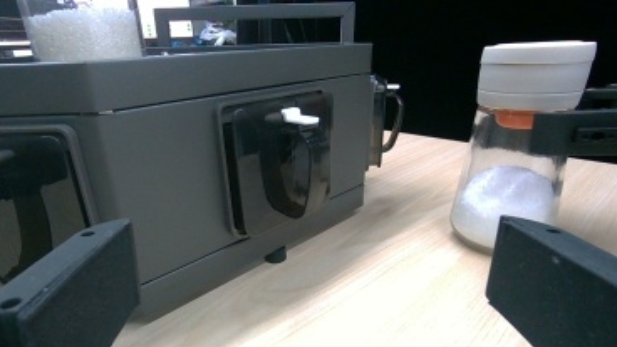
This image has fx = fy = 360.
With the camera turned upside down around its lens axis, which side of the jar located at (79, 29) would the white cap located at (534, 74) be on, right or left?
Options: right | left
left
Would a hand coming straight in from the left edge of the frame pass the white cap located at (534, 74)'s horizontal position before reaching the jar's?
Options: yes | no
no
